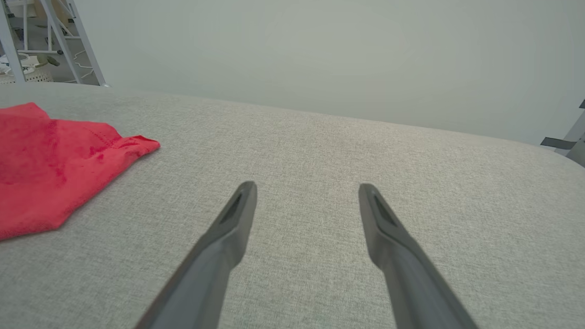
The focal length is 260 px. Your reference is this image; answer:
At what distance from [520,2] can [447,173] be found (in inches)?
14.36

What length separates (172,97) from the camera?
421 millimetres

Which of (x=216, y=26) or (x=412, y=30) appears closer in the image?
(x=412, y=30)

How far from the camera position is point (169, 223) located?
0.678 ft

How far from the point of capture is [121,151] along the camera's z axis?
25.4cm

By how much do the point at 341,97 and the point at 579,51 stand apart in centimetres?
42.6

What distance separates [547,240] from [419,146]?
15.7cm

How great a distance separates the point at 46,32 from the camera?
2.054m

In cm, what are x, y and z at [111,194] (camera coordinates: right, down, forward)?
(-16.1, 2.7, 22.9)

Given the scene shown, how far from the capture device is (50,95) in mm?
407

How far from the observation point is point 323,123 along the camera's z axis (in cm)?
37.1

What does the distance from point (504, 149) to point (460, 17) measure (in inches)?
10.02

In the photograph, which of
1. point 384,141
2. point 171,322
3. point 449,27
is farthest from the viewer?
point 449,27

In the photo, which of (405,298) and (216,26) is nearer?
(405,298)

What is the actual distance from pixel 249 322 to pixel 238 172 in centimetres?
13.9

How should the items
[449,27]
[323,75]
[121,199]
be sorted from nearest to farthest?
[121,199]
[449,27]
[323,75]

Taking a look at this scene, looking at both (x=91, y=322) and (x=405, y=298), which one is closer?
(x=405, y=298)

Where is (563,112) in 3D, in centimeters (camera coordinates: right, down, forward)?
(53.5, -10.2, 47.6)

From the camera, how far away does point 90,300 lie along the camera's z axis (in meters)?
0.161

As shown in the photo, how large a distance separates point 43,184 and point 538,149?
60.4 centimetres

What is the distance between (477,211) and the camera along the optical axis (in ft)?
0.767

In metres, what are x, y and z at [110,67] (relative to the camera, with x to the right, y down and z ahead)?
(-0.510, -0.272, 0.716)

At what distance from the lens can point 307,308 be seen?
6.31 inches
